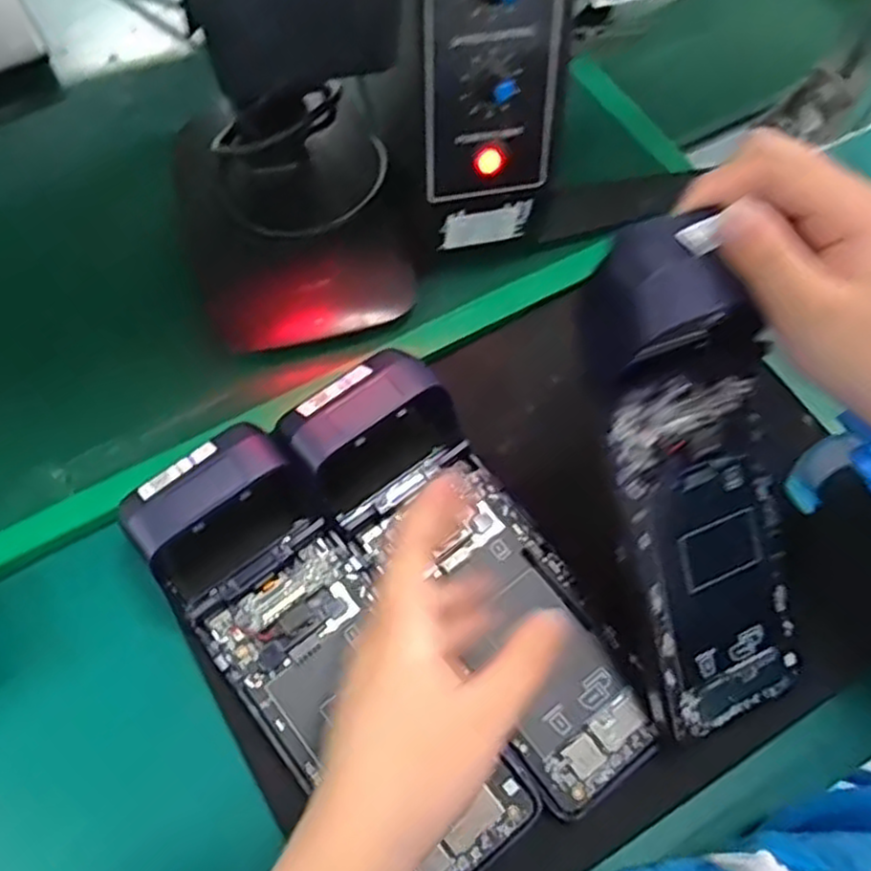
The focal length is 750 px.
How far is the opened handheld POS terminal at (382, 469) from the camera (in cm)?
36.3
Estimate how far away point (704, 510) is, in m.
0.28
